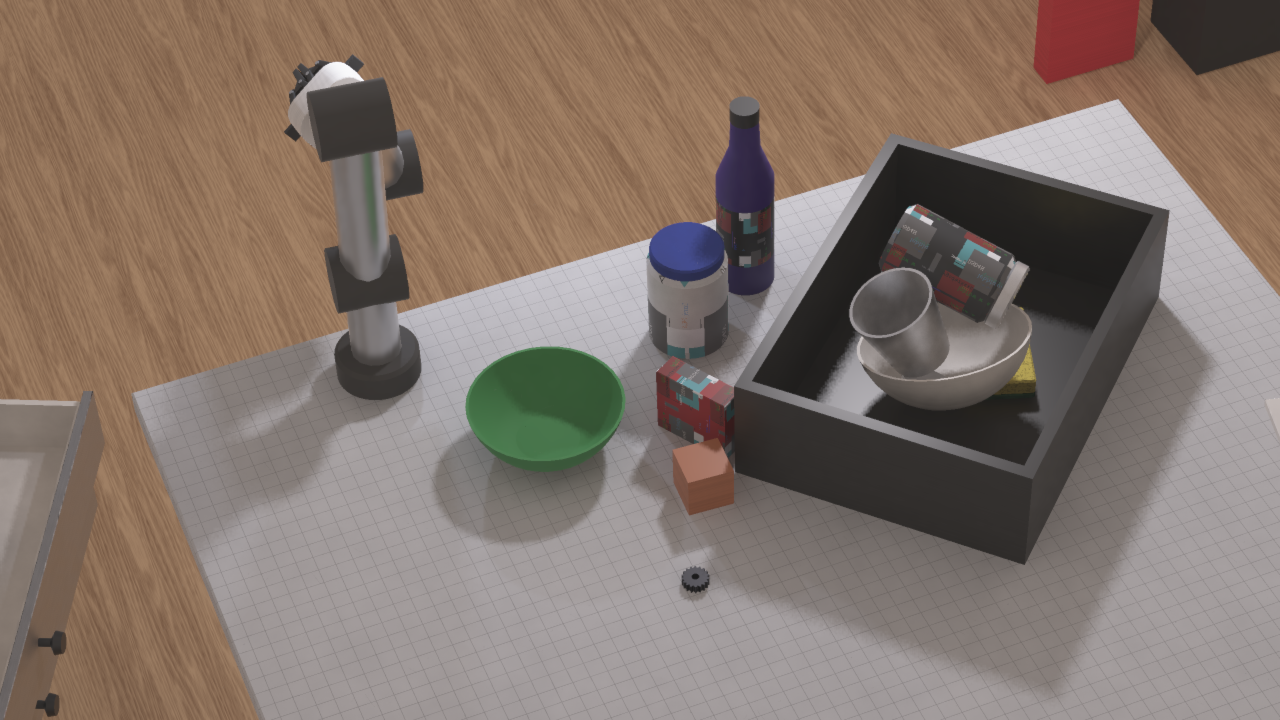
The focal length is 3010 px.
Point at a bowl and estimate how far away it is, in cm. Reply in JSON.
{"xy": [545, 407], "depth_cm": 300.6}
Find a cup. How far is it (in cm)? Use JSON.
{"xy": [901, 321], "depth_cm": 294.8}
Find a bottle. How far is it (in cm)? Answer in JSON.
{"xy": [746, 202], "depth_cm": 302.8}
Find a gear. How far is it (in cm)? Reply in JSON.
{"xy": [695, 579], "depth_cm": 284.7}
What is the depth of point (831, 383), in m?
3.02
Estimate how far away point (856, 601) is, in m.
2.82
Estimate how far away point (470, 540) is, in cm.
289.1
